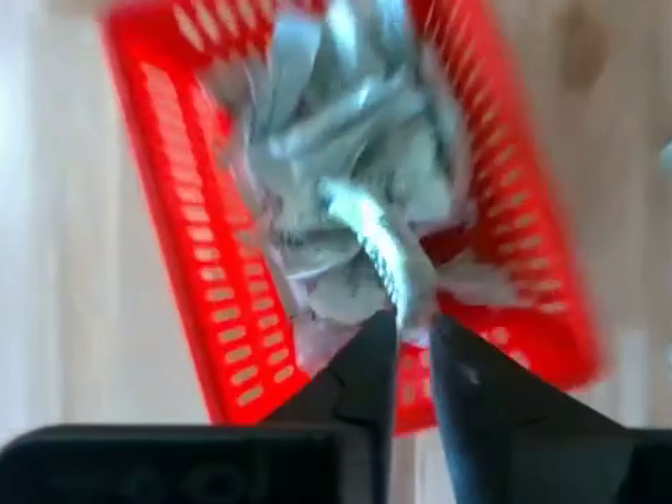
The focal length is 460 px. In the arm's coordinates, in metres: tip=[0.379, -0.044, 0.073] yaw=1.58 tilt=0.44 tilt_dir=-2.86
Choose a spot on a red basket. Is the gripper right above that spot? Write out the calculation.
Red basket: pixel (168, 34)
Going straight down, the gripper lands at: (426, 319)
Error right in the picture ≈ -0.090 m
Error up in the picture ≈ 0.104 m
Picture right, in the arm's axes = (cos(yaw), sin(yaw)) = (cos(1.58), sin(1.58)) = (-0.009, 1.000)
Picture up, in the arm's axes = (-sin(yaw), cos(yaw)) = (-1.000, -0.009)
Move = error right × picture right + error up × picture up = -0.090 × (-0.009, 1.000) + 0.104 × (-1.000, -0.009) = (-0.103, -0.091) m
Target = tip + move = (0.379, -0.044) + (-0.103, -0.091) = (0.276, -0.135) m
Distance to move = √((-0.103)² + (-0.091)²) = 0.137 m
Lined up (within 0.02 m)? 0.137 ≥ 0.02, so no
